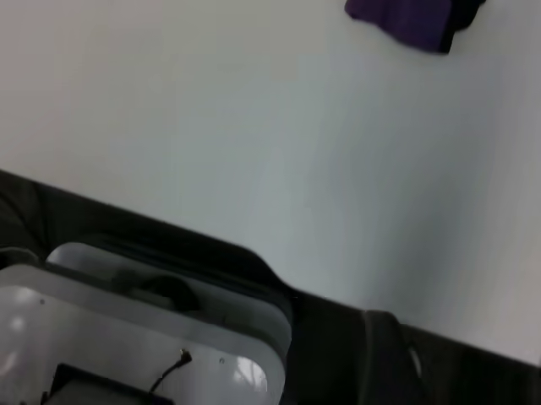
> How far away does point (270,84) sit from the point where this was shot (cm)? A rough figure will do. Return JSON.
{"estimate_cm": 48}
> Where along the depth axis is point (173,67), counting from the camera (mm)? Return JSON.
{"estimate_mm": 486}
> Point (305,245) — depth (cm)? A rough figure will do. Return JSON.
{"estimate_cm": 50}
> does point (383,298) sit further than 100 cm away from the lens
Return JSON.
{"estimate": false}
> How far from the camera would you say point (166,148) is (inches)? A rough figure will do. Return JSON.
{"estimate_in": 20}
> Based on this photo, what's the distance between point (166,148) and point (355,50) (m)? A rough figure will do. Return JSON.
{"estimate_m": 0.20}
